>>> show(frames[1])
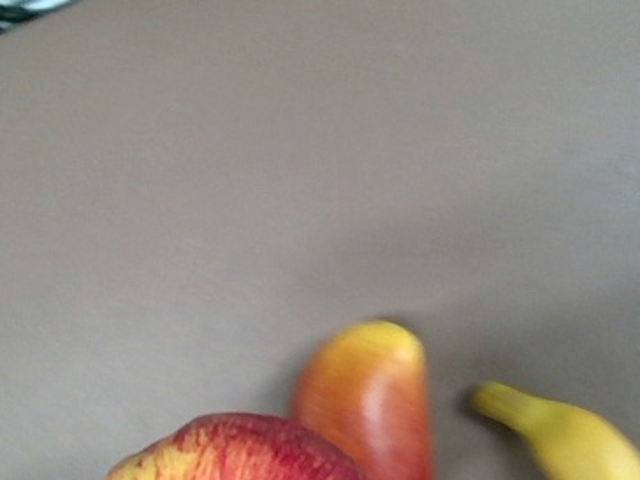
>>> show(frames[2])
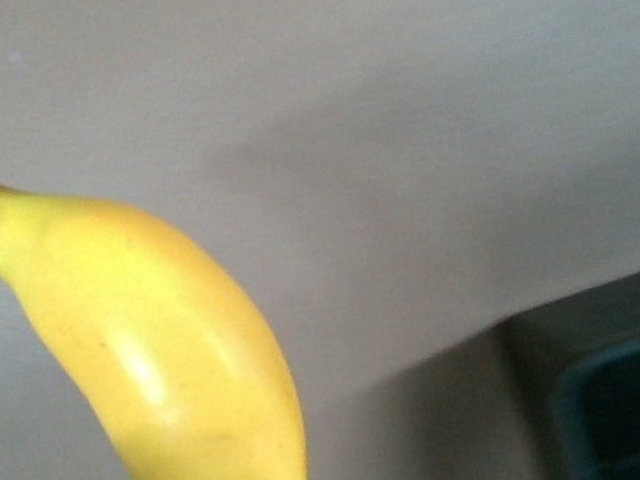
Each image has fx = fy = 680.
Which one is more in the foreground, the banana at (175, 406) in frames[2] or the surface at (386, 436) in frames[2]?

banana at (175, 406) in frames[2]

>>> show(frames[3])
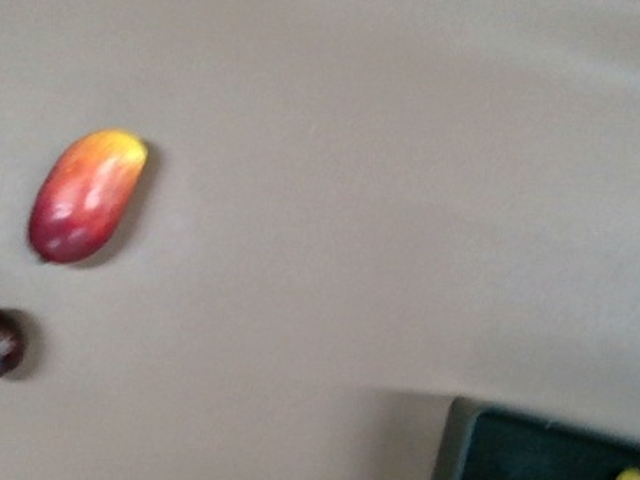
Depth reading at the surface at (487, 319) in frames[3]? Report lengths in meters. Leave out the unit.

0.564

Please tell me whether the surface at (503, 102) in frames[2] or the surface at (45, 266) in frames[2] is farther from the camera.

surface at (503, 102) in frames[2]

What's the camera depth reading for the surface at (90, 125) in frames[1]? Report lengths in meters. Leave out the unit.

0.357

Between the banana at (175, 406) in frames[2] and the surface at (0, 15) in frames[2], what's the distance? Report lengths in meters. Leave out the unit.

0.246

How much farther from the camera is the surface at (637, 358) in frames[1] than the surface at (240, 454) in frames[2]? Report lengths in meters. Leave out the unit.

0.216

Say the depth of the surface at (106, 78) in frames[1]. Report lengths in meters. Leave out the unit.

0.360

